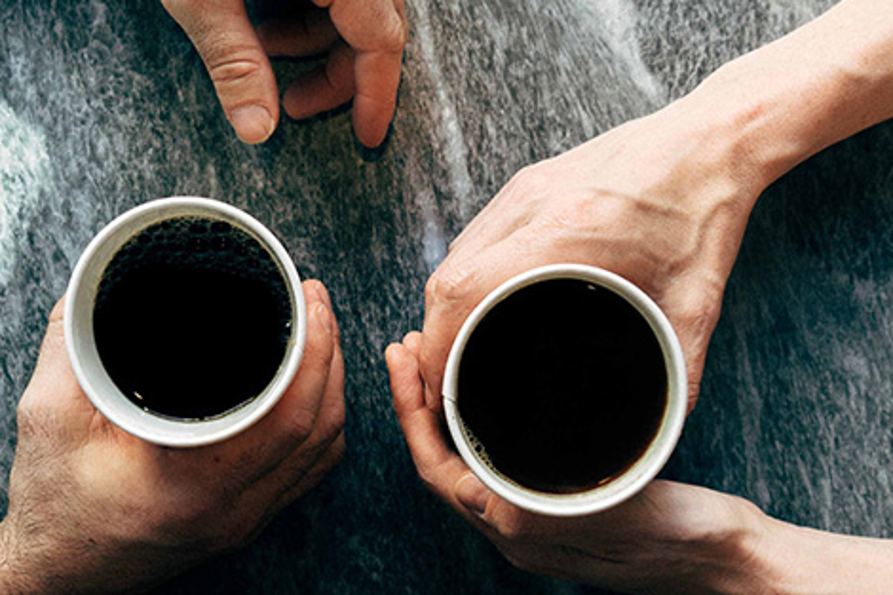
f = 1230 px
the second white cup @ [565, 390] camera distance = 0.459 m
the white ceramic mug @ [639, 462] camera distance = 0.411 m
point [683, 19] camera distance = 0.550 m
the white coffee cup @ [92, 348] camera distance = 0.421 m
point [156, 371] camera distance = 0.458 m
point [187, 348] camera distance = 0.460 m
